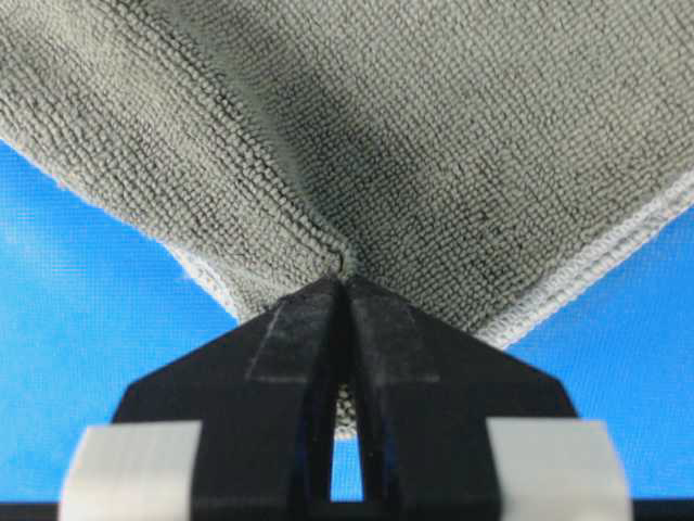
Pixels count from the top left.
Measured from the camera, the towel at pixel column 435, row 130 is 178 millimeters away.
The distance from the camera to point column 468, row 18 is 176 millimeters.
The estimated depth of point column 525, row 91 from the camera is 178 millimeters.
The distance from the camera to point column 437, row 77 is 177 millimeters.
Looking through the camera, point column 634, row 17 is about 177 millimeters away.
